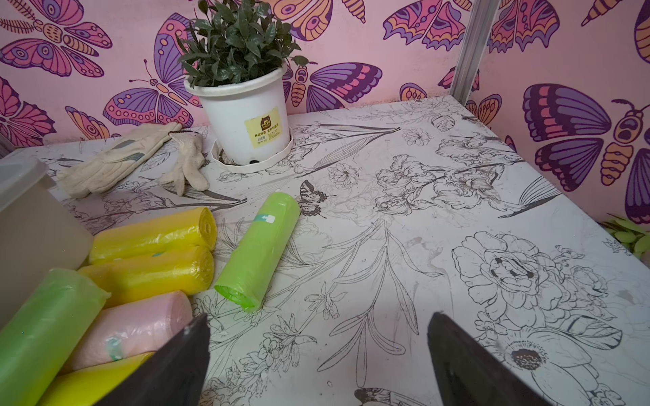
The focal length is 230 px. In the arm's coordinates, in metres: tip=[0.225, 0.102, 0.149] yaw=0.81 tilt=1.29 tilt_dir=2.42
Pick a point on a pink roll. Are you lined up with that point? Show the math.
Pink roll: pixel (132, 329)
Going straight down, the gripper lands at: (339, 398)
Error right in the picture ≈ -0.181 m
Error up in the picture ≈ 0.039 m
Picture right, in the arm's axes = (cos(yaw), sin(yaw)) = (cos(0.81), sin(0.81)) = (0.689, 0.724)
Picture up, in the arm's axes = (-sin(yaw), cos(yaw)) = (-0.724, 0.689)
Move = error right · picture right + error up · picture up = -0.181 · (0.689, 0.724) + 0.039 · (-0.724, 0.689) = (-0.153, -0.104) m
New position = tip + move = (0.225, 0.102) + (-0.153, -0.104) = (0.072, -0.002) m
Length of the move = √((-0.153)² + (-0.104)²) = 0.185 m
Lined up (within 0.02 m)? 0.185 ≥ 0.02, so no
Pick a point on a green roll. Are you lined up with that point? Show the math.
Green roll: pixel (242, 282)
Going straight down, the gripper lands at: (339, 398)
Error right in the picture ≈ -0.089 m
Error up in the picture ≈ 0.077 m
Picture right, in the arm's axes = (cos(yaw), sin(yaw)) = (cos(0.81), sin(0.81)) = (0.689, 0.724)
Picture up, in the arm's axes = (-sin(yaw), cos(yaw)) = (-0.724, 0.689)
Move = error right · picture right + error up · picture up = -0.089 · (0.689, 0.724) + 0.077 · (-0.724, 0.689) = (-0.117, -0.011) m
New position = tip + move = (0.225, 0.102) + (-0.117, -0.011) = (0.108, 0.091) m
Length of the move = √((-0.117)² + (-0.011)²) = 0.118 m
Lined up (within 0.02 m)? 0.118 ≥ 0.02, so no
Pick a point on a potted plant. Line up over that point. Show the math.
Potted plant: pixel (238, 47)
Going straight down, the gripper lands at: (339, 398)
Error right in the picture ≈ -0.108 m
Error up in the picture ≈ 0.315 m
Picture right, in the arm's axes = (cos(yaw), sin(yaw)) = (cos(0.81), sin(0.81)) = (0.689, 0.724)
Picture up, in the arm's axes = (-sin(yaw), cos(yaw)) = (-0.724, 0.689)
Move = error right · picture right + error up · picture up = -0.108 · (0.689, 0.724) + 0.315 · (-0.724, 0.689) = (-0.302, 0.139) m
New position = tip + move = (0.225, 0.102) + (-0.302, 0.139) = (-0.077, 0.241) m
Length of the move = √((-0.302)² + 0.139²) = 0.332 m
Lined up to begin with (within 0.02 m)? 0.332 ≥ 0.02, so no
